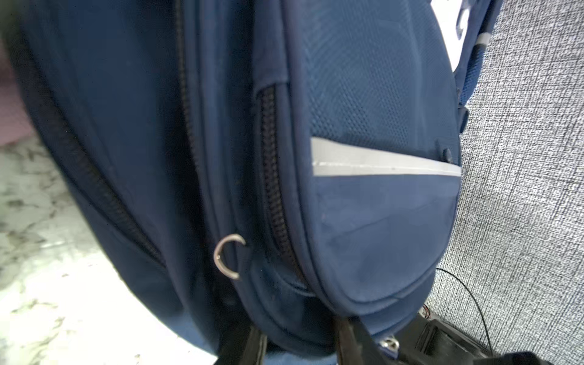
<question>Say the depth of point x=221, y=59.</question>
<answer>52 millimetres</answer>
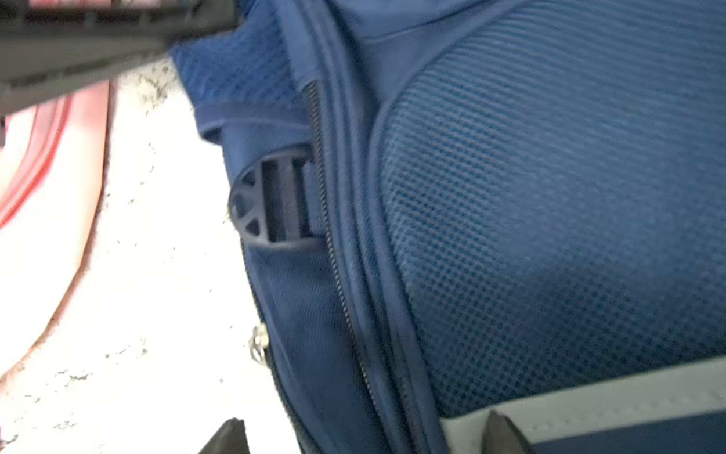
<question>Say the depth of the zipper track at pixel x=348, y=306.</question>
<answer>122 millimetres</answer>
